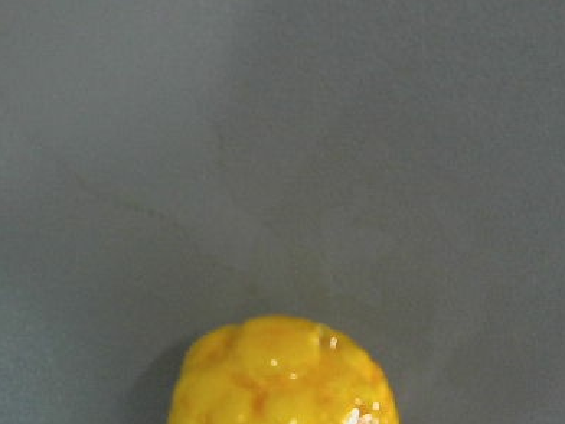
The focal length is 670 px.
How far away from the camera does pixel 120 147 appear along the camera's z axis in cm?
13.4

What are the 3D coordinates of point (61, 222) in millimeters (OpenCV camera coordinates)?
(-47, 2, 138)

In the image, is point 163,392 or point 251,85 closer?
point 251,85

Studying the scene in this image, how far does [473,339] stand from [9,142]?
109mm

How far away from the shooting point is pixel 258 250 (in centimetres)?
14.3

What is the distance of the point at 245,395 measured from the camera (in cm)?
12.5

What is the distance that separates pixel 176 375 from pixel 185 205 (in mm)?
41

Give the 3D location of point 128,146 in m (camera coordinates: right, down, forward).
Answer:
(-0.031, -0.013, 0.134)

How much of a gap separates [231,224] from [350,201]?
1.00 inches

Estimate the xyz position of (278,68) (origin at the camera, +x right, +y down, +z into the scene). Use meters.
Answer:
(-0.001, -0.028, 0.131)

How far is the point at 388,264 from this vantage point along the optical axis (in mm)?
146

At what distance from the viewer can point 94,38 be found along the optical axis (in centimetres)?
12.6

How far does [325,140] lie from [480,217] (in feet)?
0.122

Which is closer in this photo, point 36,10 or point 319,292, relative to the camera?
point 36,10

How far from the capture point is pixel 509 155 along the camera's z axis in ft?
0.458

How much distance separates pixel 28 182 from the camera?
13.4 cm

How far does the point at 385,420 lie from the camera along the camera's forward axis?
0.131 meters

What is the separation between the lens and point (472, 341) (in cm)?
15.3

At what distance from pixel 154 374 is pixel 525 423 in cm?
8.8

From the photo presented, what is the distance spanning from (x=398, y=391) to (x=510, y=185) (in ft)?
0.174
